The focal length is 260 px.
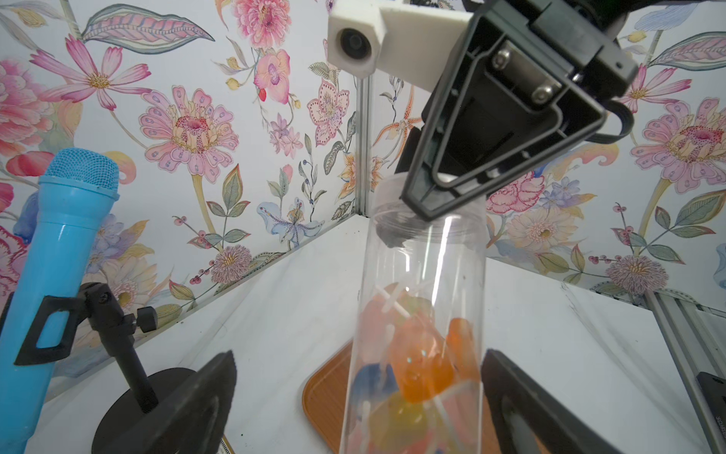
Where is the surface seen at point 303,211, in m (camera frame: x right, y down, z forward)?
(-0.162, -0.040, 0.699)

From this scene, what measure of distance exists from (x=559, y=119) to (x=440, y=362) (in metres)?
0.095

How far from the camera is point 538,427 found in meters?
0.068

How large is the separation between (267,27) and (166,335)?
555 millimetres

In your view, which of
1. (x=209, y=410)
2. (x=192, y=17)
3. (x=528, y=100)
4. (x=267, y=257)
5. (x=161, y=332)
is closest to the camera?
(x=209, y=410)

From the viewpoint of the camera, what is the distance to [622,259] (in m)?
0.567

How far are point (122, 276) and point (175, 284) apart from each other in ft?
0.266

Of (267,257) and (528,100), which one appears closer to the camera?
(528,100)

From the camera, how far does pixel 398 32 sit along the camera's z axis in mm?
137

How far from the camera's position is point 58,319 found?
202 mm

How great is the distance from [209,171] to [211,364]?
46.7cm

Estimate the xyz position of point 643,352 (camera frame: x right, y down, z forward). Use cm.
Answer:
(45.2, 18.9, 42.4)

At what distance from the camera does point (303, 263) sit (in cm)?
60.7

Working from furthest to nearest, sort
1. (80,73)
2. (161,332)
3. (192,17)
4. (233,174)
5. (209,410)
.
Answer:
(233,174) → (161,332) → (192,17) → (80,73) → (209,410)

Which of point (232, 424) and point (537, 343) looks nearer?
point (232, 424)

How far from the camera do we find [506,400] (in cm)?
8.2

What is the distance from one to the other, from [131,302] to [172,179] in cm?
20.0

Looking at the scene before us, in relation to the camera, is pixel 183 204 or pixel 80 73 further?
pixel 183 204

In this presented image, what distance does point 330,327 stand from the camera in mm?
451

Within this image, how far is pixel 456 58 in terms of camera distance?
96 mm

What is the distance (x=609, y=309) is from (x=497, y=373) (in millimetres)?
612

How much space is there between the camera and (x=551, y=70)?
9.4 cm

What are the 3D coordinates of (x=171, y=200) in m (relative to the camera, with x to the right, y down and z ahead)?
(-0.323, -0.043, 0.427)
